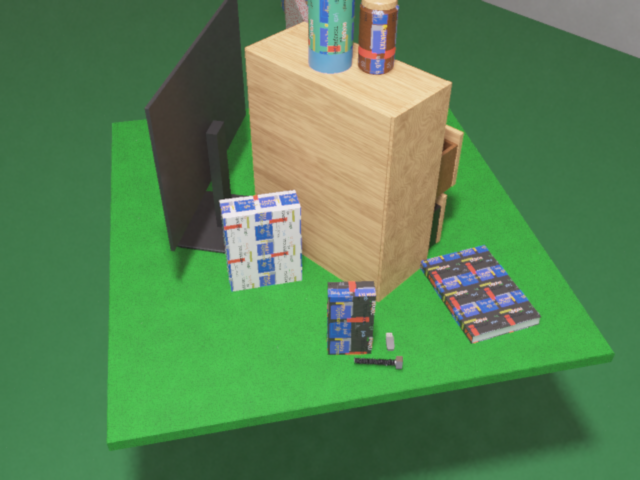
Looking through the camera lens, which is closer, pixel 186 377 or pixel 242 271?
pixel 186 377

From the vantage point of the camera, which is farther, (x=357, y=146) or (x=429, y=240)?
(x=429, y=240)

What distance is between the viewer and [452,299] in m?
1.525

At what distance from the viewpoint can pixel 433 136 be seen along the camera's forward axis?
4.530 ft

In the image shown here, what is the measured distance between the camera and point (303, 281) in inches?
62.92

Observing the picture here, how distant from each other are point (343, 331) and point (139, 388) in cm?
41.4

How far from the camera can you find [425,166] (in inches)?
55.71

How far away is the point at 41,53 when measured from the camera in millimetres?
3790

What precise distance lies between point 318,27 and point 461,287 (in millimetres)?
641

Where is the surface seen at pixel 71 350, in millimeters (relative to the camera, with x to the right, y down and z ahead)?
(-796, 354, 2249)

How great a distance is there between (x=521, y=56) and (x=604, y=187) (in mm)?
1172

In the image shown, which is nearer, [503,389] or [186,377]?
[186,377]

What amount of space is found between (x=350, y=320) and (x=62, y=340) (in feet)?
4.225

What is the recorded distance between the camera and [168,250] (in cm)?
167.5

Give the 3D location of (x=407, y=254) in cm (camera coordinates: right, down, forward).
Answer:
(19.3, 3.2, 154.7)

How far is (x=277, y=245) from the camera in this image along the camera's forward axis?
59.61 inches

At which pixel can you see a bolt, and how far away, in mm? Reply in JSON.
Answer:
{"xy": [382, 362], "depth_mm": 1405}

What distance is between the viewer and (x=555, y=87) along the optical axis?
3537 mm
